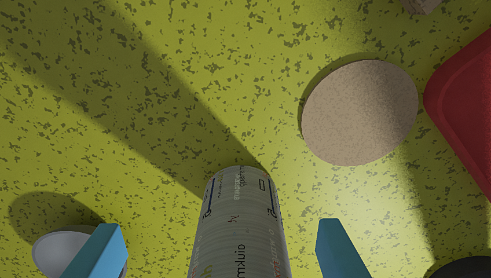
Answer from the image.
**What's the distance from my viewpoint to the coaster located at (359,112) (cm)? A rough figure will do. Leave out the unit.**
20

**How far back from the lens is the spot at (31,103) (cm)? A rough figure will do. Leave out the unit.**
20

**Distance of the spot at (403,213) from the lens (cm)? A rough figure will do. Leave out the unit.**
25

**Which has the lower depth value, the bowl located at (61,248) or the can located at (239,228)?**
can

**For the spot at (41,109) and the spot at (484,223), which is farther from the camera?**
spot at (484,223)

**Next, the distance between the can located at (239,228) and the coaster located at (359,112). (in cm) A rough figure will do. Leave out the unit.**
13

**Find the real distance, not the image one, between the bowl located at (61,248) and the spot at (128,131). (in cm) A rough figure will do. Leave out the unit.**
16

